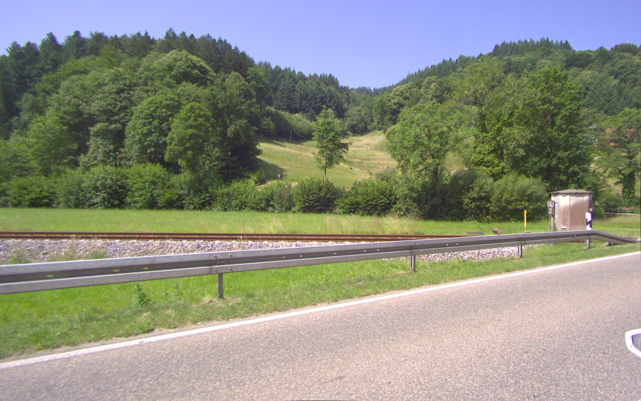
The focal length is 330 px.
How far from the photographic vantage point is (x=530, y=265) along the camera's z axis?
7.71 metres

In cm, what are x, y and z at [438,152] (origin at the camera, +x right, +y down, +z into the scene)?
(1152, -485, 3285)

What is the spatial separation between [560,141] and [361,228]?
38320 mm

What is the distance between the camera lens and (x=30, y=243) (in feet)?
39.2

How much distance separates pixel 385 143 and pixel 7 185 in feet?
169

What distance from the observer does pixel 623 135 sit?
2675 inches

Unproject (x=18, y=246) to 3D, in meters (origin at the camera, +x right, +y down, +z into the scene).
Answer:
(-10.13, 1.38, 10.92)

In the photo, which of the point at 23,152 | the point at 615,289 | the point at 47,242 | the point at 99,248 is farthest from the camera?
the point at 23,152

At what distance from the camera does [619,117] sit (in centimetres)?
6533

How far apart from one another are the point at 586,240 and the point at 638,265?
4499 millimetres

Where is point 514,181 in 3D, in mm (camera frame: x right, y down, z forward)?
(18932, -1971, 32409)

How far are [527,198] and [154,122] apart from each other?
72.8 m

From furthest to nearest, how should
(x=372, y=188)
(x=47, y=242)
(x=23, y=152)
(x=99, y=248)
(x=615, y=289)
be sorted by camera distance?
(x=23, y=152) > (x=372, y=188) > (x=47, y=242) > (x=99, y=248) > (x=615, y=289)

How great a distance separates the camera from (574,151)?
38396 millimetres

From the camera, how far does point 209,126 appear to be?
45249 millimetres

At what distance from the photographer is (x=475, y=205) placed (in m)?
34.6

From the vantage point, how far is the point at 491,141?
4016cm

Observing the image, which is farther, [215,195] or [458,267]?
[215,195]

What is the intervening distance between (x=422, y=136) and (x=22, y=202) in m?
52.8

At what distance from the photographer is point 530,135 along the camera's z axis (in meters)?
39.8

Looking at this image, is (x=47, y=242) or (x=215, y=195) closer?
(x=47, y=242)

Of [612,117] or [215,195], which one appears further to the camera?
[612,117]

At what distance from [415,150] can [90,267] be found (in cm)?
2785
